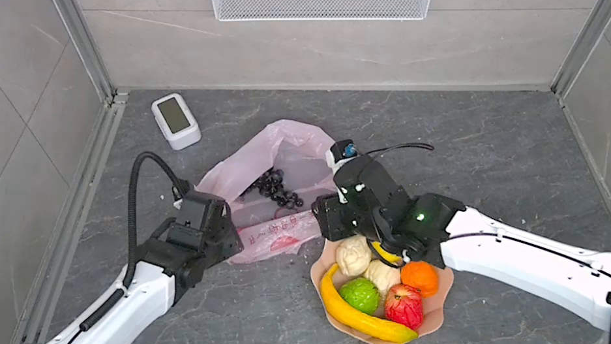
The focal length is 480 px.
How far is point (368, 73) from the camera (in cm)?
123.4
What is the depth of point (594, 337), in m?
0.84
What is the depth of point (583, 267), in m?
0.47
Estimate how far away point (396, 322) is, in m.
0.79
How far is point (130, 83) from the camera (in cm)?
124.9
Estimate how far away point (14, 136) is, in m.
0.91
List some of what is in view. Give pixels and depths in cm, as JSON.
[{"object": "small white digital clock", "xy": [173, 115], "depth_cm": 112.5}]
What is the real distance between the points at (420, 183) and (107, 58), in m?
0.82
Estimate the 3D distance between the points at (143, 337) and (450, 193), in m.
0.67
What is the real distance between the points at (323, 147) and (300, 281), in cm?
26.6
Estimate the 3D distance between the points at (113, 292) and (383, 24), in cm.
81.8
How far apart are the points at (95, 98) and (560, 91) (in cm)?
122.0
